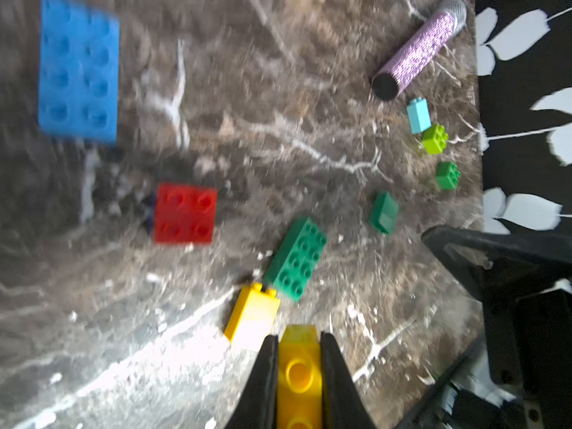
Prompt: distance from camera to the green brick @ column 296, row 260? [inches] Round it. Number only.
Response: 8

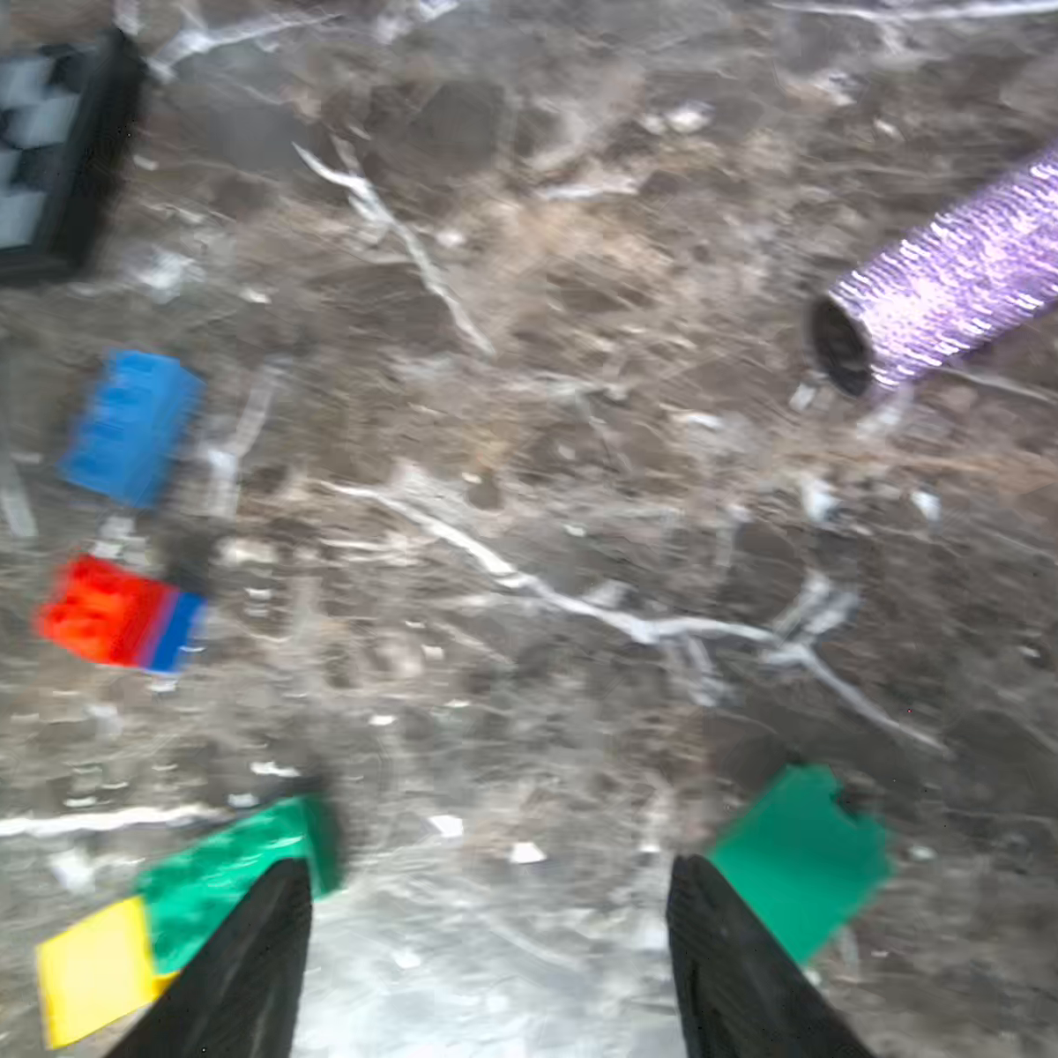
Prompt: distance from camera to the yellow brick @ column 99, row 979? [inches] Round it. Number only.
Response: 8

